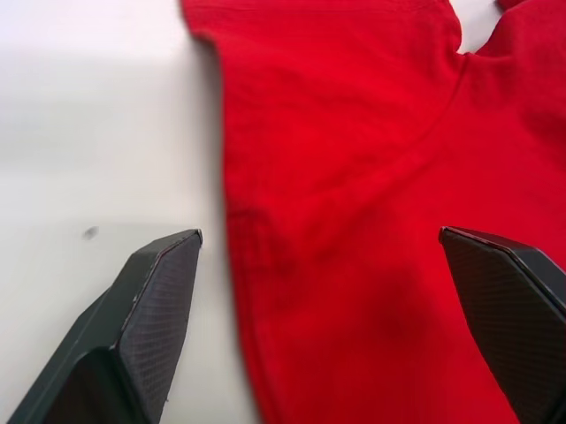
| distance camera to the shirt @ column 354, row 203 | 11 cm |
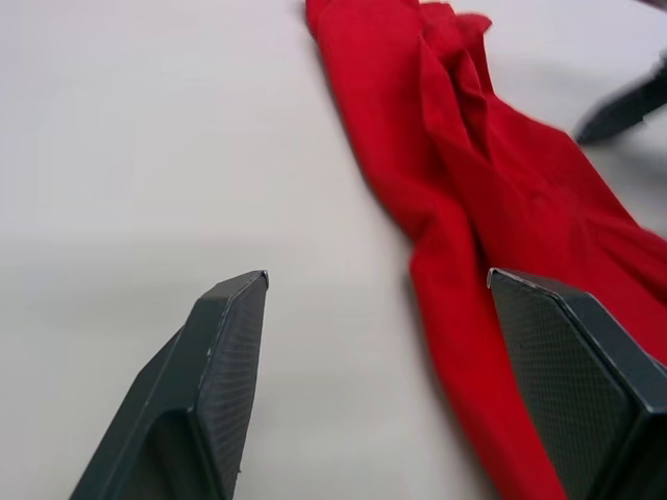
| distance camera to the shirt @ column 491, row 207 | 18 cm |
